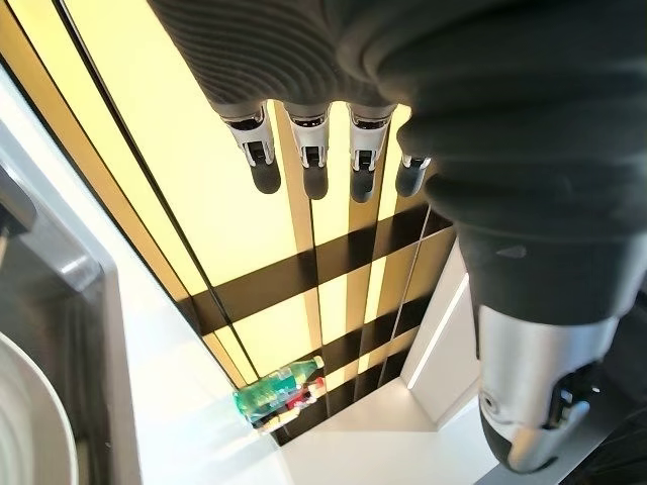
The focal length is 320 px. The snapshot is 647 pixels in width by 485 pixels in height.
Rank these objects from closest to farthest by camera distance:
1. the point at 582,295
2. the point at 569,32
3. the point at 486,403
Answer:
the point at 569,32 < the point at 582,295 < the point at 486,403

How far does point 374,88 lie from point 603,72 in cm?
4.9

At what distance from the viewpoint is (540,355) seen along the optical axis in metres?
0.076

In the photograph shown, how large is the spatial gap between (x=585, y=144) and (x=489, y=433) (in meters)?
0.093

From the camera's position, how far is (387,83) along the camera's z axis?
62 mm

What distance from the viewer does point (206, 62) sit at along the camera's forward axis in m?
0.076

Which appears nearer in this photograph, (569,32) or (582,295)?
(569,32)

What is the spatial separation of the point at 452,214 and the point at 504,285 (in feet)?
0.066

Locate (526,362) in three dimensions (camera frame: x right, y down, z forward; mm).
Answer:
(49, 25, 79)

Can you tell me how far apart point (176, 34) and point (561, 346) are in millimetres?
112

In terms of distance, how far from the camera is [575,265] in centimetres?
6.1

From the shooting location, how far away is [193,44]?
72mm

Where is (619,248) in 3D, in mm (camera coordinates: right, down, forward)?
(53, -2, 58)

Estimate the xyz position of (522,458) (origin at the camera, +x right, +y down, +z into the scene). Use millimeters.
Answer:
(60, 62, 98)

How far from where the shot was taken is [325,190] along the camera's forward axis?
0.191 m

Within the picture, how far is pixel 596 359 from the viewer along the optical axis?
7.4 cm

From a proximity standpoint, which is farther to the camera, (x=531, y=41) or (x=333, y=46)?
(x=333, y=46)

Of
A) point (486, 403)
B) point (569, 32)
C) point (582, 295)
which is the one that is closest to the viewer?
point (569, 32)

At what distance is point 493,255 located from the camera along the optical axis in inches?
2.69

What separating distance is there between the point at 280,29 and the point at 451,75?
3.7 cm

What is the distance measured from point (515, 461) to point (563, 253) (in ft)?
0.257

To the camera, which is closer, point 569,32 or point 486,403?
point 569,32

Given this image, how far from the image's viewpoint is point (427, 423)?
1524 mm
